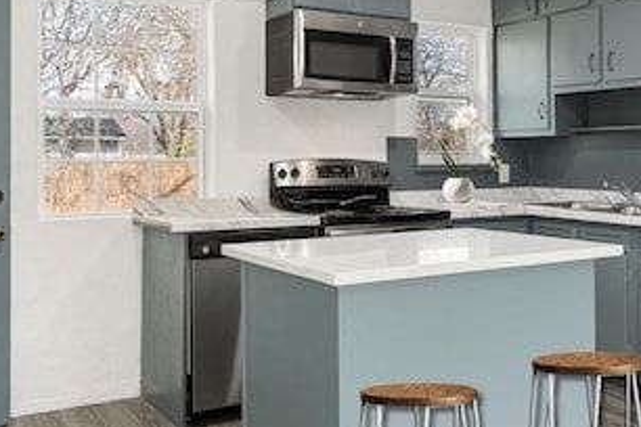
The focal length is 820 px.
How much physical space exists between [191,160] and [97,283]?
2.64ft

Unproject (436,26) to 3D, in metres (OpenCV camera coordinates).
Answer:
(0.75, -1.20, 5.16)

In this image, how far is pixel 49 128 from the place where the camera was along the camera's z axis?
13.3 ft

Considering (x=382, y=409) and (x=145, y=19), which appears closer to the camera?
(x=382, y=409)

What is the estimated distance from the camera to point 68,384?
161 inches

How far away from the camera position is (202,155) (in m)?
4.44

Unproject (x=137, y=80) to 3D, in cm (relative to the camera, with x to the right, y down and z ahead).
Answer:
(-94, -69, 428)

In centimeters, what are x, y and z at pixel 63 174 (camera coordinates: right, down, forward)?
(-125, -20, 409)

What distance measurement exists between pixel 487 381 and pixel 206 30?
2.75 metres

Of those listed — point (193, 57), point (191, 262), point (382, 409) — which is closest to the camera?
point (382, 409)

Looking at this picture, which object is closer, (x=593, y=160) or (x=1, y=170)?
(x=1, y=170)

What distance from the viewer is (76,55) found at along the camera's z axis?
13.5ft

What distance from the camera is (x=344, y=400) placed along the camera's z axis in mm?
2094

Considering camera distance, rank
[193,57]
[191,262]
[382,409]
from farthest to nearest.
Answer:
[193,57]
[191,262]
[382,409]

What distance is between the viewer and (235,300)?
3.82m

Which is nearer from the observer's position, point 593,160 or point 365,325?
point 365,325

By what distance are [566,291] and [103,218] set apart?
2.46m

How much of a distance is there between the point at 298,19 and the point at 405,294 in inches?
94.7

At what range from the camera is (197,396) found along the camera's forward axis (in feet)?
12.3

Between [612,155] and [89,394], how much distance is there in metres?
3.21

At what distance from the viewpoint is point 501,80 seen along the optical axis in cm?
526

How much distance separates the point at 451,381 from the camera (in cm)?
229

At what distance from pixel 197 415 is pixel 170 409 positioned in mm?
167
